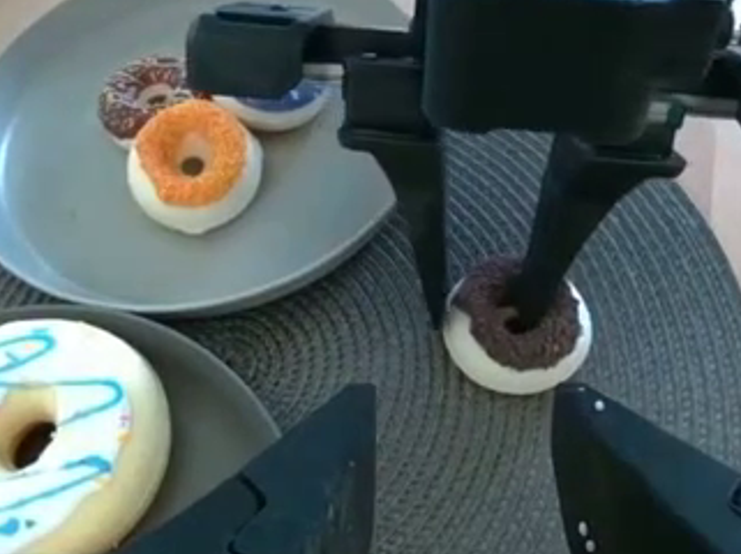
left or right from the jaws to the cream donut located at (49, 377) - Left.
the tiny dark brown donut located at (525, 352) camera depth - 24 centimeters.
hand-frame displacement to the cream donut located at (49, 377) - Left: 12 centimeters, down: 5 centimeters, forward: 11 centimeters.
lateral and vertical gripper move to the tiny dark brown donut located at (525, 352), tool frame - Right: 3 centimeters, down: 5 centimeters.
